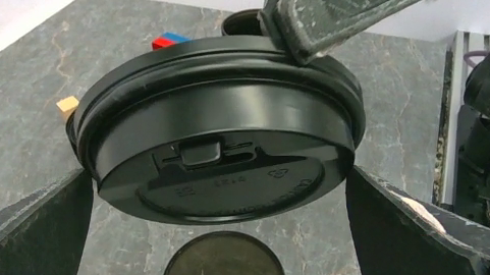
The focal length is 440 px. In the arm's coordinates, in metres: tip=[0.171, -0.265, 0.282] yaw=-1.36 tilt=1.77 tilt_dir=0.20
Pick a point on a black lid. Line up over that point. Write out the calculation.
Black lid: at (214, 129)
Going straight down, the gripper lands: below the picture
Gap right in the picture ≈ 0.003 m
Gap up in the picture ≈ -0.027 m (measured parallel to the ground, though from here the point appears above the landing spot)
Picture right, in the arm's axes = (cos(yaw), sin(yaw)) = (cos(-1.36), sin(-1.36)) = (0.209, -0.978)
Picture up, in the arm's axes = (-sin(yaw), cos(yaw)) = (0.978, 0.209)
Move = gap right × picture right + gap up × picture up = 0.003 × (0.209, -0.978) + (-0.027) × (0.978, 0.209) = (-0.026, -0.009) m
New position = tip + move = (0.171, -0.265) + (-0.026, -0.009) = (0.145, -0.274) m
Length of the move = √((-0.026)² + (-0.009)²) = 0.028 m
Already lined up (within 0.02 m)? 0.028 ≥ 0.02, so no
